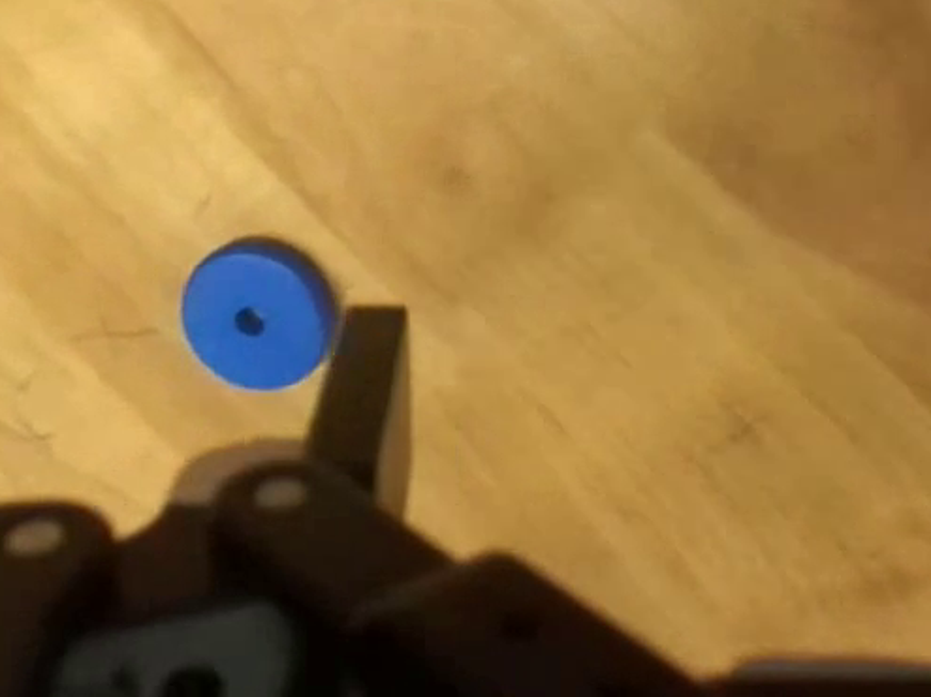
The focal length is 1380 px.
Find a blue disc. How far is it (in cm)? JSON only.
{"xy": [260, 312], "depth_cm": 33.4}
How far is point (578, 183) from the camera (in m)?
0.321
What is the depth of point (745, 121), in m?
0.310
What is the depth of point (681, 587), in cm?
34.5
